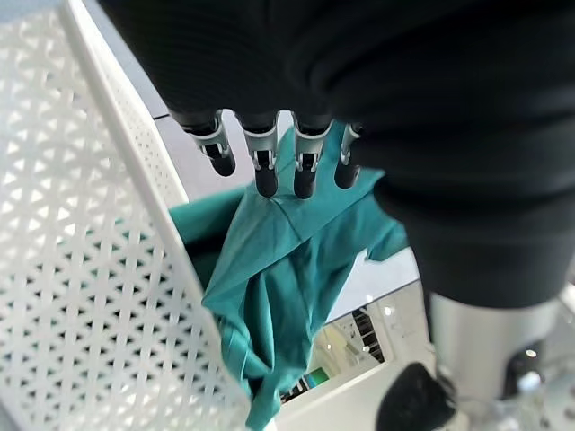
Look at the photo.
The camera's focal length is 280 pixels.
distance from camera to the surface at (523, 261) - 0.067 m
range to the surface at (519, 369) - 0.096 m
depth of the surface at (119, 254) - 0.211 m
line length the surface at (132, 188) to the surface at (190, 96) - 0.154 m
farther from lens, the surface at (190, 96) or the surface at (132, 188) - the surface at (132, 188)
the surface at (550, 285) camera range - 0.073 m
